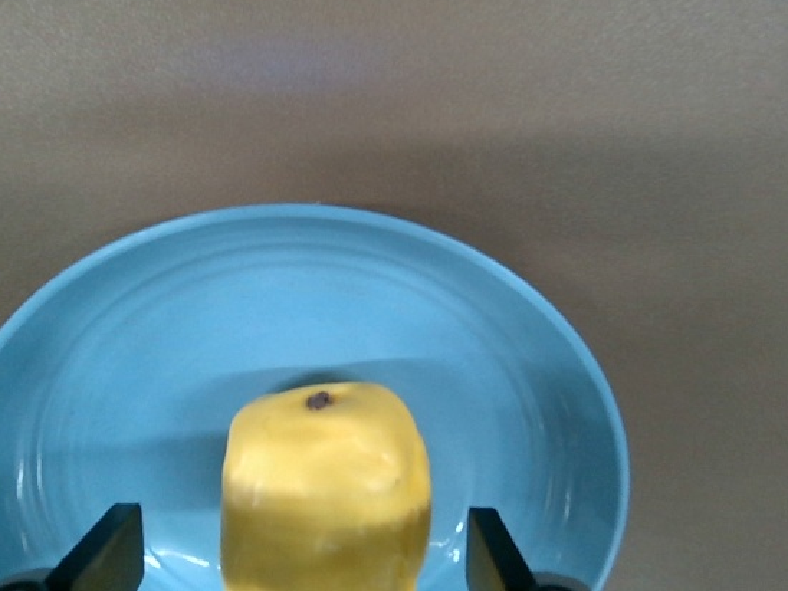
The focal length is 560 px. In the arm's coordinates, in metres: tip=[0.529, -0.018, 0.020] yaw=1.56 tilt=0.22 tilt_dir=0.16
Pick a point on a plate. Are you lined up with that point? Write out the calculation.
Plate: pixel (105, 393)
Going straight down, the gripper lands at: (310, 519)
Error right in the picture ≈ -0.060 m
Error up in the picture ≈ 0.035 m
Picture right, in the arm's axes = (cos(yaw), sin(yaw)) = (cos(1.56), sin(1.56)) = (0.011, 1.000)
Picture up, in the arm's axes = (-sin(yaw), cos(yaw)) = (-1.000, 0.011)
Move = error right · picture right + error up · picture up = -0.060 · (0.011, 1.000) + 0.035 · (-1.000, 0.011) = (-0.036, -0.060) m
New position = tip + move = (0.529, -0.018) + (-0.036, -0.060) = (0.493, -0.078) m
Length of the move = √((-0.036)² + (-0.060)²) = 0.070 m
Lined up (within 0.02 m)? 0.070 ≥ 0.02, so no
